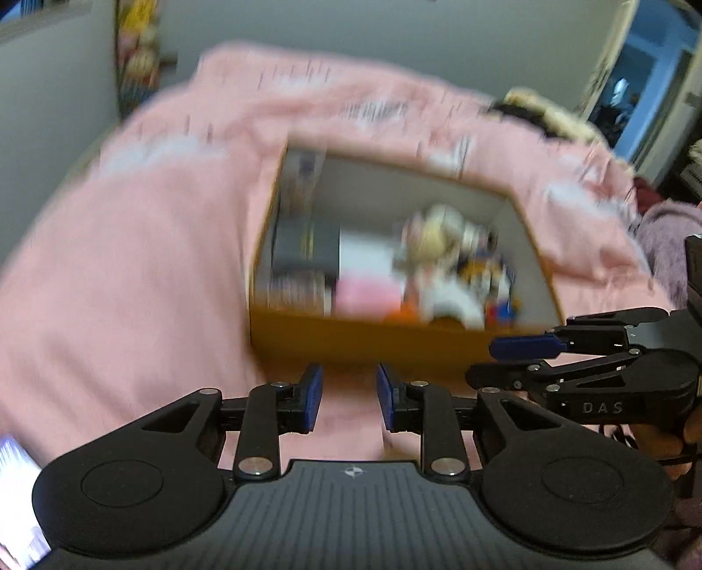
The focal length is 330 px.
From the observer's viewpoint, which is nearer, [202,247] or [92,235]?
[92,235]

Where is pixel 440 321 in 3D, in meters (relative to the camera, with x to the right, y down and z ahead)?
(0.083, 0.026, 0.300)

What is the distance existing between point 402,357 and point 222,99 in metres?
0.63

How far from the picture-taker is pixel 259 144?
1.455ft

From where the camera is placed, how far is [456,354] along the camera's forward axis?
279 millimetres

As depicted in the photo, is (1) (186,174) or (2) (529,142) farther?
(2) (529,142)

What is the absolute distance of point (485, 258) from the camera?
1.306ft

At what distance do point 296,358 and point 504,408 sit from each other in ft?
0.72

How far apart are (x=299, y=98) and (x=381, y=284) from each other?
19.74 inches

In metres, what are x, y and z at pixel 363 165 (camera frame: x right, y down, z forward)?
(0.013, -0.147, 0.354)

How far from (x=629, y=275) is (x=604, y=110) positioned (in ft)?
11.53

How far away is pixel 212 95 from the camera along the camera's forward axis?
56.1 cm

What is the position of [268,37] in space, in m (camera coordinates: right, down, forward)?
(-0.468, -1.426, 1.361)

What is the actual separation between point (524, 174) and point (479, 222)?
116 mm

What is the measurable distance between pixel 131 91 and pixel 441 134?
170.4cm

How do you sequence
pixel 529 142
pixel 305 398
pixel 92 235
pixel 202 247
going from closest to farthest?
pixel 305 398 < pixel 92 235 < pixel 202 247 < pixel 529 142

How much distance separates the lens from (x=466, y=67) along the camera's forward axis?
63.19 inches

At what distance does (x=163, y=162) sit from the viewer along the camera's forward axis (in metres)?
0.31

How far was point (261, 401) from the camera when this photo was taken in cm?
9.0

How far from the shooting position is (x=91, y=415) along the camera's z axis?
11.7 cm

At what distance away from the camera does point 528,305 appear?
0.34m

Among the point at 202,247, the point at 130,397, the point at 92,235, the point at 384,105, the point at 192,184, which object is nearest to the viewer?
the point at 130,397
